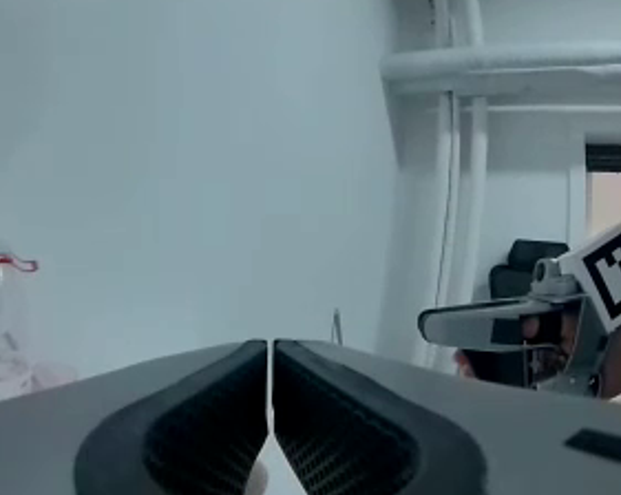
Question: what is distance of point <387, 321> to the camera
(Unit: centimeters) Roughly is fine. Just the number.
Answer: 211

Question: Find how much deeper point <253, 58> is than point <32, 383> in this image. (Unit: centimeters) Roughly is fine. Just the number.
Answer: 39

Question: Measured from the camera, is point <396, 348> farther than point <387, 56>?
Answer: Yes.

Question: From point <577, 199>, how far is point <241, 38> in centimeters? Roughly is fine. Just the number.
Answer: 199

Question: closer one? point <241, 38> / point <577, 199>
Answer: point <241, 38>

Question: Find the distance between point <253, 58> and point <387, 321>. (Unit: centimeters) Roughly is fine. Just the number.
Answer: 176

